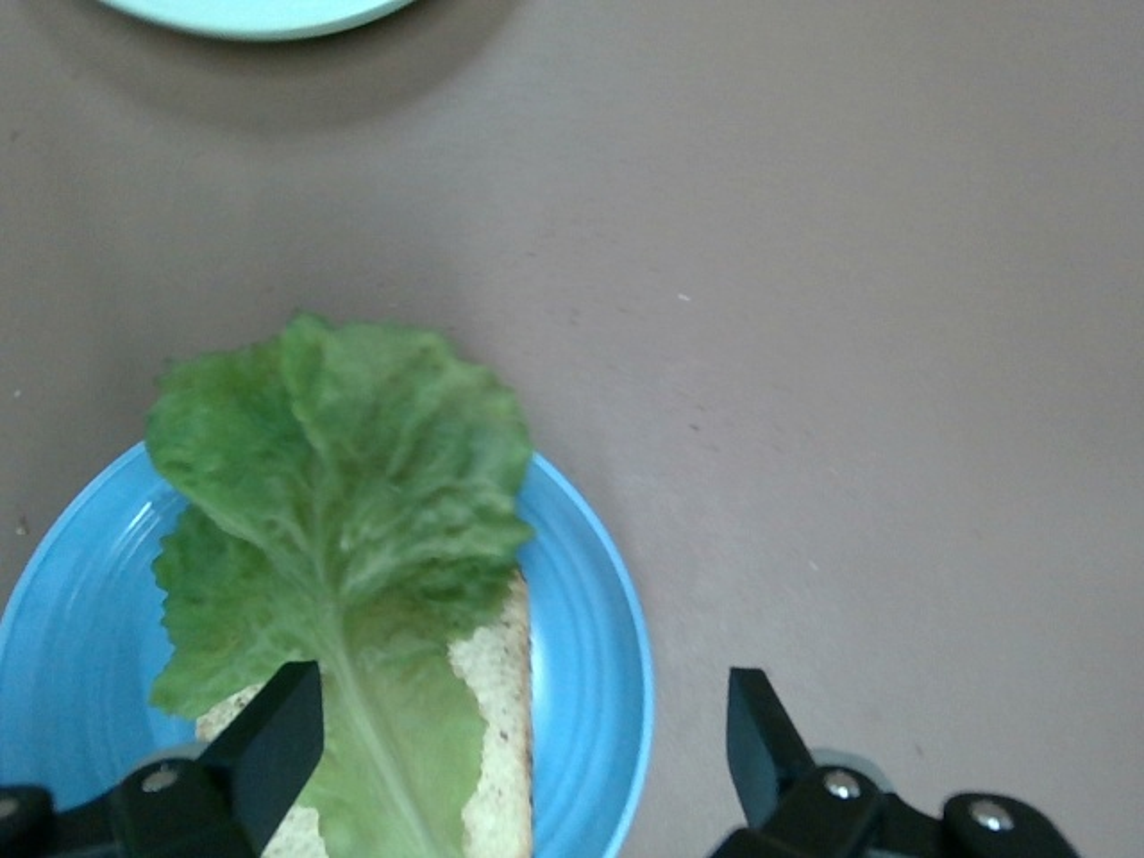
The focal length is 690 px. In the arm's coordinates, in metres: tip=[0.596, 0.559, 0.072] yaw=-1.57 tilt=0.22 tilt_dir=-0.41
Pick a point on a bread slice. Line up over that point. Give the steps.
Bread slice: pixel (494, 665)
Where the gripper would land: (525, 633)
Error right in the picture: about -0.010 m
Error up in the picture: about -0.010 m
Picture right, in the arm's axes = (cos(yaw), sin(yaw)) = (cos(-1.57), sin(-1.57)) = (0.001, -1.000)
Picture up, in the arm's axes = (-sin(yaw), cos(yaw)) = (1.000, 0.001)
Move = error right * picture right + error up * picture up = -0.010 * (0.001, -1.000) + (-0.010) * (1.000, 0.001) = (-0.010, 0.010) m
Target = tip + move = (0.596, 0.559) + (-0.010, 0.010) = (0.586, 0.569) m
Distance to move = sqrt((-0.010)^2 + 0.010^2) = 0.014 m
Already lined up (within 0.02 m)? 0.014 < 0.02, so yes
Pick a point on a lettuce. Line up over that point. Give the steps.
Lettuce: pixel (347, 463)
Where the gripper would land: (525, 633)
Error right in the picture: about -0.050 m
Error up in the picture: about 0.054 m
Picture right, in the arm's axes = (cos(yaw), sin(yaw)) = (cos(-1.57), sin(-1.57)) = (0.001, -1.000)
Picture up, in the arm's axes = (-sin(yaw), cos(yaw)) = (1.000, 0.001)
Move = error right * picture right + error up * picture up = -0.050 * (0.001, -1.000) + 0.054 * (1.000, 0.001) = (0.054, 0.050) m
Target = tip + move = (0.596, 0.559) + (0.054, 0.050) = (0.650, 0.609) m
Distance to move = sqrt(0.054^2 + 0.050^2) = 0.074 m
Already lined up (within 0.02 m)? 0.074 >= 0.02, so no
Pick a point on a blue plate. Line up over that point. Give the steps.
Blue plate: pixel (84, 647)
Where the gripper would land: (525, 633)
Error right in the picture: about -0.134 m
Error up in the picture: about 0.000 m
Picture right, in the arm's axes = (cos(yaw), sin(yaw)) = (cos(-1.57), sin(-1.57)) = (0.001, -1.000)
Picture up, in the arm's axes = (-sin(yaw), cos(yaw)) = (1.000, 0.001)
Move = error right * picture right + error up * picture up = -0.134 * (0.001, -1.000) + 0.000 * (1.000, 0.001) = (0.000, 0.134) m
Target = tip + move = (0.596, 0.559) + (0.000, 0.134) = (0.596, 0.693) m
Distance to move = sqrt(0.000^2 + 0.134^2) = 0.134 m
Already lined up (within 0.02 m)? 0.134 >= 0.02, so no
